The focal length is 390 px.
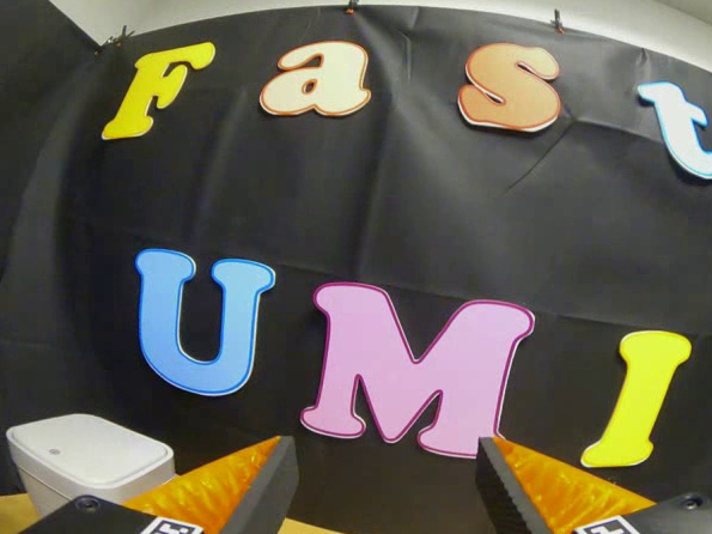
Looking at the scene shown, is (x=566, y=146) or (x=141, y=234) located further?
(x=141, y=234)

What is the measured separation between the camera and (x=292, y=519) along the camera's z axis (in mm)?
670

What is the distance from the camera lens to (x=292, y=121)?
714 mm

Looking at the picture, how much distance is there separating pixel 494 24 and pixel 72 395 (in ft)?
4.480

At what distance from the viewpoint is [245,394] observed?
0.685m

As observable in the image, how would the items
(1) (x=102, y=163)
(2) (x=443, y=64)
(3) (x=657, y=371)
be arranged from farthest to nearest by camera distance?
(1) (x=102, y=163) > (2) (x=443, y=64) > (3) (x=657, y=371)

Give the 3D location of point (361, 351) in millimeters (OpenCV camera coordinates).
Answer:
(9, 162, 634)

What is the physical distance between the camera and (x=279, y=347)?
680mm

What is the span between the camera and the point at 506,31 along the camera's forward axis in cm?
63.6

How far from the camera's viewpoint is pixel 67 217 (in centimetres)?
82.2

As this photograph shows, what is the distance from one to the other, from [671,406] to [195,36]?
148.4cm

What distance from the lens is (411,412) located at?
602 millimetres

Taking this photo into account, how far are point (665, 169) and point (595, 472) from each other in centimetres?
65.8

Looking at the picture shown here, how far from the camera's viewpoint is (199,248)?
713 mm

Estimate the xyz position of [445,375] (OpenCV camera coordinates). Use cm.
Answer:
(14.5, 20.1, 59.1)

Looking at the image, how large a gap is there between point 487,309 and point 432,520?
0.487m

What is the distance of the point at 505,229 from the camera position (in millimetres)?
595

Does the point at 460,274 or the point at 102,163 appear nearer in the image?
the point at 460,274

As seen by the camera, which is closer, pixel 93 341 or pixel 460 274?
pixel 460 274

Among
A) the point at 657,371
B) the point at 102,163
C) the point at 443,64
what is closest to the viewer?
the point at 657,371

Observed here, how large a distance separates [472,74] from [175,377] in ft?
2.996

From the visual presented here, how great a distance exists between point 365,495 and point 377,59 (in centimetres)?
99.1

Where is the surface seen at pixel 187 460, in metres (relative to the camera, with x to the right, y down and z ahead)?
(-0.382, 0.478, 0.689)
